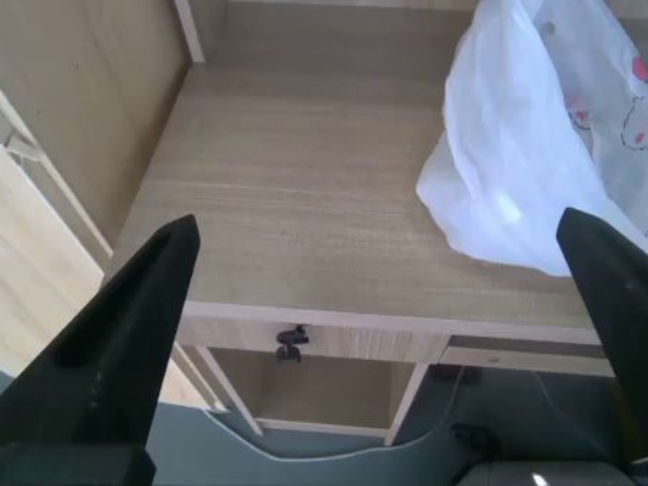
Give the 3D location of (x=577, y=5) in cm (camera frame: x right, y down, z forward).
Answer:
(26.8, -25.2, 47.8)

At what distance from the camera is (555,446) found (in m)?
0.960

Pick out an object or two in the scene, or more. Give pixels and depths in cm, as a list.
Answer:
- bag (548, 125): 35.1 cm

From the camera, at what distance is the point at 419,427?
987 mm

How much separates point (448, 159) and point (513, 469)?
0.809 meters

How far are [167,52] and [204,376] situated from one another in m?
0.554

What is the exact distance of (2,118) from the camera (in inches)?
12.94

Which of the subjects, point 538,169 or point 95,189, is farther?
point 95,189

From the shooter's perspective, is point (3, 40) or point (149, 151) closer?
point (3, 40)

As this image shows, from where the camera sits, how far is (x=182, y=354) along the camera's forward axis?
29.14 inches

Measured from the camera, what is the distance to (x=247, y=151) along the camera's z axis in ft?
1.587

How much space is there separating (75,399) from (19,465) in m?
0.012

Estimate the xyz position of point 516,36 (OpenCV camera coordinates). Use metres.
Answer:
(0.154, -0.165, 0.364)

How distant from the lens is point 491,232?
37.8cm

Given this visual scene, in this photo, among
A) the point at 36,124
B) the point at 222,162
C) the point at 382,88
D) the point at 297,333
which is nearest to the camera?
the point at 36,124

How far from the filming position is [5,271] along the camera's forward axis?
531 millimetres

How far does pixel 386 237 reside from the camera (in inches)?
16.69

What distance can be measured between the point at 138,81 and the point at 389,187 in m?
0.282
